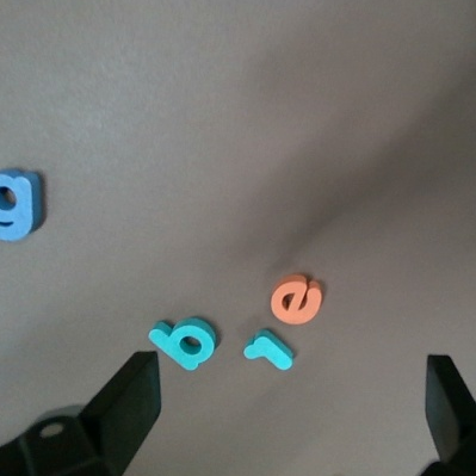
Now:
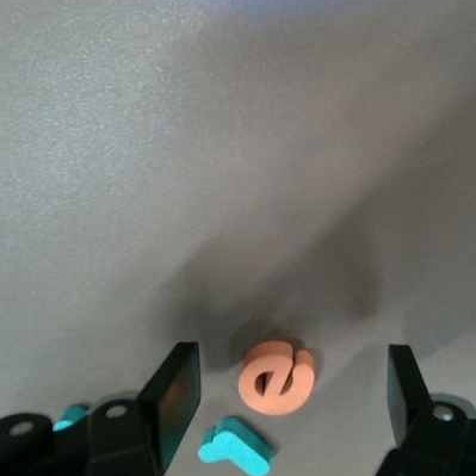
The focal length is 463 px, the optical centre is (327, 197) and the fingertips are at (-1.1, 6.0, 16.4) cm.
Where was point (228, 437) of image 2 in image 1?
[264, 340]
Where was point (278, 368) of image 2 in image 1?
[297, 291]
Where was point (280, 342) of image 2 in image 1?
[298, 274]
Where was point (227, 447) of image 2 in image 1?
[263, 348]
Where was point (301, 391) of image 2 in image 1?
[312, 307]
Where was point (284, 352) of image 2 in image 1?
[301, 280]
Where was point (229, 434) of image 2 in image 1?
[265, 338]
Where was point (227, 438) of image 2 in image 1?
[263, 341]
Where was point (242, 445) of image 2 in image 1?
[273, 346]
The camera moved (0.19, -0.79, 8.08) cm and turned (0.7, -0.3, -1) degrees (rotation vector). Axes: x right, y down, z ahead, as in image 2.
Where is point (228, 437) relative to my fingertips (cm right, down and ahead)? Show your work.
Same point in image 1: (264, 340)
Lens distortion: small
Corrected for the turn = (264, 340) rotated by (-0.7, 0.3, 1) degrees = (264, 345)
Disparity in y = 345 − 437 = -92 px
Pixels from centre = 345 − 197 = 148 px
Depth = (focal length × move down − pixels from centre × move ahead) / disparity = (463 × (-0.79) − 148 × 8.08) / (-92) = (-365.77 − 1195.84) / (-92) = -1561.61 / (-92) = 17.0 cm
Right of the camera = (x − centre x) × depth / focal length = (228 − 327) × 17.0 / 463 = -3.6 cm
Down from the camera = (y − centre y) × depth / focal length = (437 − 197) × 17.0 / 463 = 8.8 cm
From the fingertips = (right, down, depth) − fingertips = (-3.6, 8.8, 17.0) − (-1.1, 6.0, 16.4) = (-2.5, 2.8, 0.6) cm
Is that point where the fingertips would close? no
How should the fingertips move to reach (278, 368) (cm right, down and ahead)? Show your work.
Same point in image 1: (297, 291)
Lens distortion: small
Corrected for the turn = (297, 291) rotated by (-0.7, 0.3, 1) degrees = (298, 296)
Disparity in y = 296 − 368 = -72 px
Pixels from centre = 296 − 197 = 99 px
Depth = (focal length × move down − pixels from centre × move ahead) / disparity = (463 × (-0.79) − 99 × 8.08) / (-72) = (-365.77 − 799.92) / (-72) = -1165.69 / (-72) = 16.2 cm
Right of the camera = (x − centre x) × depth / focal length = (278 − 327) × 16.2 / 463 = -1.7 cm
Down from the camera = (y − centre y) × depth / focal length = (368 − 197) × 16.2 / 463 = 6.0 cm
From the fingertips = (right, down, depth) − fingertips = (-1.7, 6.0, 16.2) − (-1.1, 6.0, 16.4) = (-0.6, 0.0, -0.2) cm
Is that point where the fingertips would close? yes
